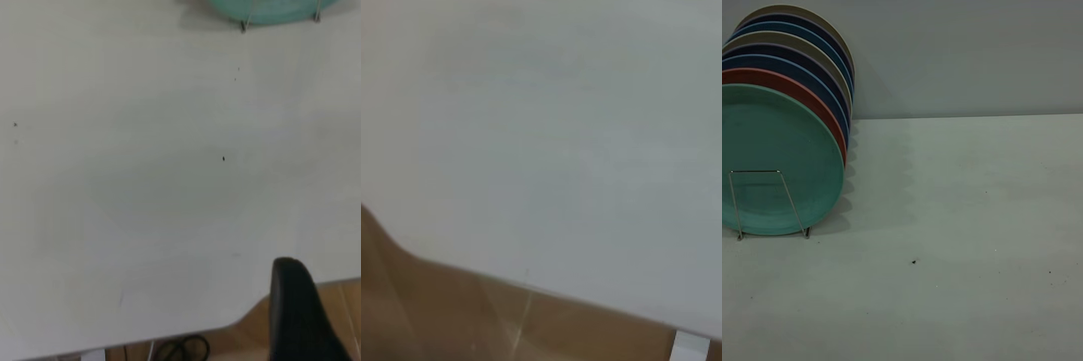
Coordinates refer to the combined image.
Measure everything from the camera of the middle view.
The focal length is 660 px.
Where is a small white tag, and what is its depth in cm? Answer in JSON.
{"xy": [692, 351], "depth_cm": 38.9}
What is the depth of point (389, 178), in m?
0.419
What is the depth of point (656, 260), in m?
0.407
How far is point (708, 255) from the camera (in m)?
0.409
